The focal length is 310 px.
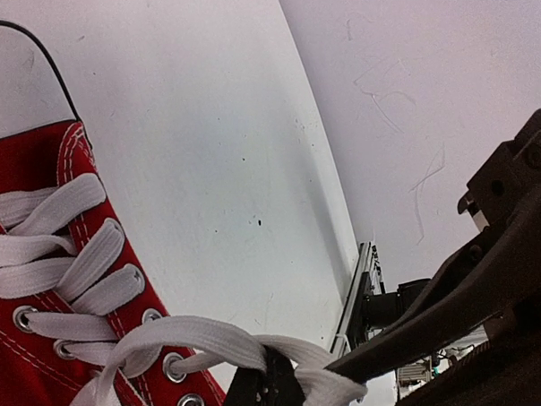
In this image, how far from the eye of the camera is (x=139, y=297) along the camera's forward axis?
85 millimetres

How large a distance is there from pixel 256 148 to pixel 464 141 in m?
0.460

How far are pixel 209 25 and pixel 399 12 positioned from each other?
17.00 inches

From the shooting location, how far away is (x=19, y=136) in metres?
0.066

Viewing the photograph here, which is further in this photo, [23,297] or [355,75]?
[355,75]

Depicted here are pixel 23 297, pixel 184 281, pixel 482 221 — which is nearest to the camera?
pixel 23 297

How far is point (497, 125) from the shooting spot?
1.583 ft

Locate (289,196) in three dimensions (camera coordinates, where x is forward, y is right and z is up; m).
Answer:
(0.351, 0.022, 0.007)

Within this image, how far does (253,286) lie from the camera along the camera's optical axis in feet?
0.802

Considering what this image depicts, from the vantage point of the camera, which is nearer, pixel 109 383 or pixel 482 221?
pixel 109 383

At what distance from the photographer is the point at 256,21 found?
0.385 meters

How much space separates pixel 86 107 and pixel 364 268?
553 mm

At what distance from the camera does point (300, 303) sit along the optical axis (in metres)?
0.319

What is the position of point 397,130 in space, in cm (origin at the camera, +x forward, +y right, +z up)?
(55.5, 25.0, 14.2)

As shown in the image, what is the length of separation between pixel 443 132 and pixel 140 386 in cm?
62.2

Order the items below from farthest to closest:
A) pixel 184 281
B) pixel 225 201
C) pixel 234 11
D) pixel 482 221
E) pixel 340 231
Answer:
pixel 340 231 → pixel 234 11 → pixel 225 201 → pixel 184 281 → pixel 482 221

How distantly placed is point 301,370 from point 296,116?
40.2 centimetres

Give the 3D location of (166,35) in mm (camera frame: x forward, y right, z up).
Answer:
(203, -81, 130)

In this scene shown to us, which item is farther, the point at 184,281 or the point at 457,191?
the point at 457,191

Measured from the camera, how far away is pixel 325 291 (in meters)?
0.395

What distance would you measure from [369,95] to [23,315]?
0.606m

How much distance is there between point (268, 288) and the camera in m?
0.265

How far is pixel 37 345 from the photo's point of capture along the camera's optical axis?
67 millimetres
